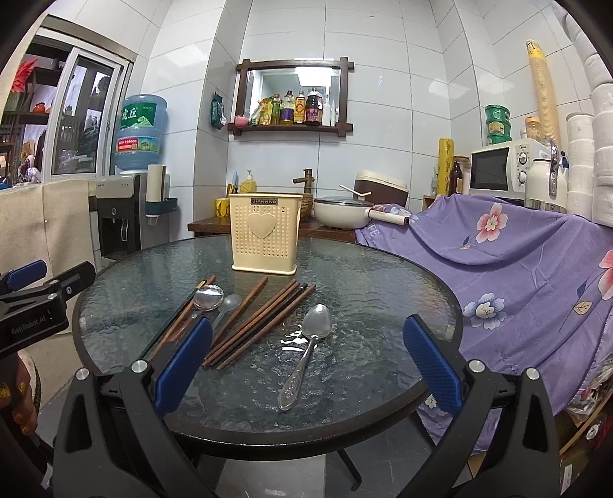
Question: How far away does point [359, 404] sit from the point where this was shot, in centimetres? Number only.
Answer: 16.9

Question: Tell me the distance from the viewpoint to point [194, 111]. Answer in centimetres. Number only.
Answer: 97.7

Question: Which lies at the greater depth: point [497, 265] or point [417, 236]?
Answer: point [417, 236]

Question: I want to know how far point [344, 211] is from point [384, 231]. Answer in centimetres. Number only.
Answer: 19.0

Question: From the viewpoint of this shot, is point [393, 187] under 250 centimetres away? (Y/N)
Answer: Y

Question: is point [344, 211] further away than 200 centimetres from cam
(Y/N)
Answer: N

